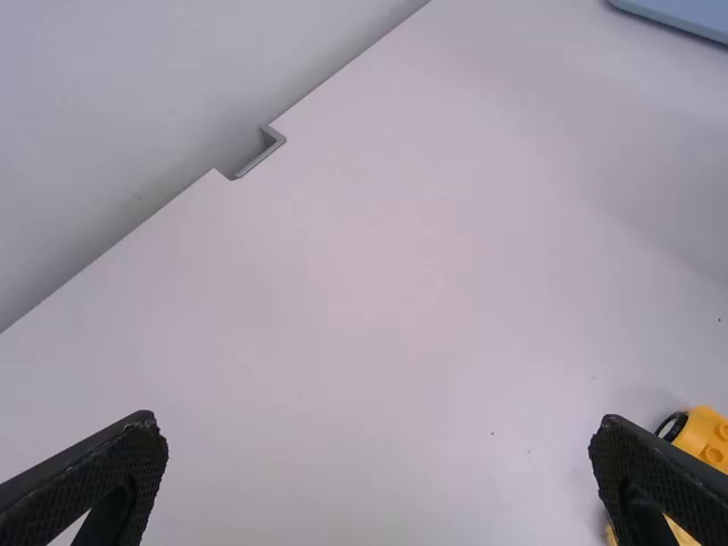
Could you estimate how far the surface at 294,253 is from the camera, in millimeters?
349 millimeters
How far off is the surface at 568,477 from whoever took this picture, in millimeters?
256 millimeters
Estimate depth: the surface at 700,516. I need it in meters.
0.064 meters
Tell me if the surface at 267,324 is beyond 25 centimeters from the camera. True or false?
True
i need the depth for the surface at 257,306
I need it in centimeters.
33.1 centimeters
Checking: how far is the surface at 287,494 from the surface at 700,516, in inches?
9.7 inches
